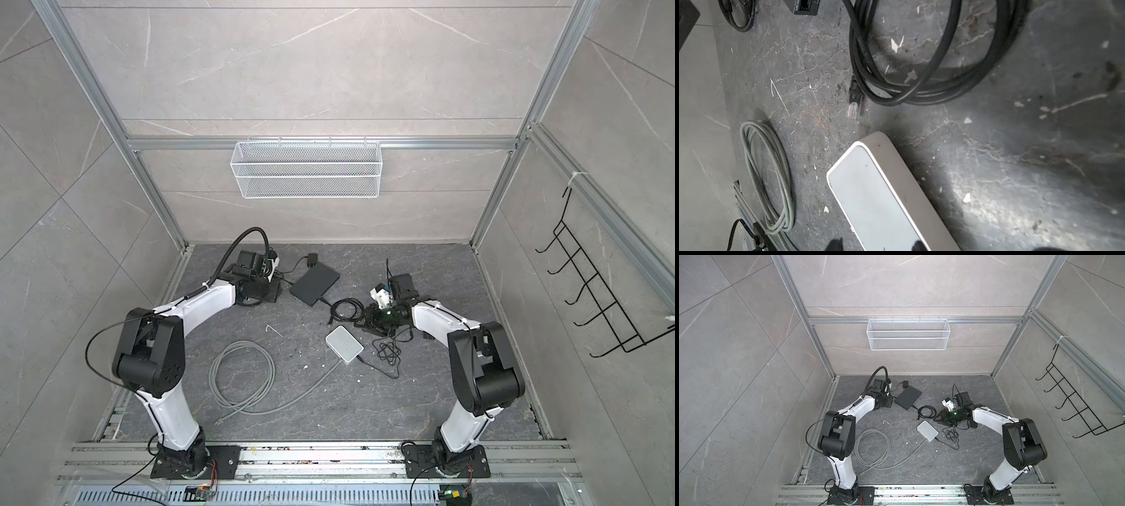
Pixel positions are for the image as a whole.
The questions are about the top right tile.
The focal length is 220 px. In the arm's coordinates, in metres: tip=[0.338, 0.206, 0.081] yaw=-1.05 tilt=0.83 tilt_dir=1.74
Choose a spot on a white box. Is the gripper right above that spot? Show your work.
White box: at (882, 199)
Going straight down, the gripper lands at: (951, 190)
Error right in the image ≈ -0.037 m
Error up in the image ≈ -0.010 m
Image right, in the arm's axes = (cos(yaw), sin(yaw)) = (cos(-1.05), sin(-1.05)) = (0.498, -0.867)
Image up, in the arm's axes = (-sin(yaw), cos(yaw)) = (0.867, 0.498)
Move = error right * image right + error up * image up = -0.037 * (0.498, -0.867) + (-0.010) * (0.867, 0.498) = (-0.027, 0.027) m
Goal = tip + move = (0.338, 0.206) + (-0.027, 0.027) = (0.311, 0.233) m
Distance to move = sqrt((-0.027)^2 + 0.027^2) = 0.038 m
Lined up (within 0.02 m)? 0.038 >= 0.02, so no
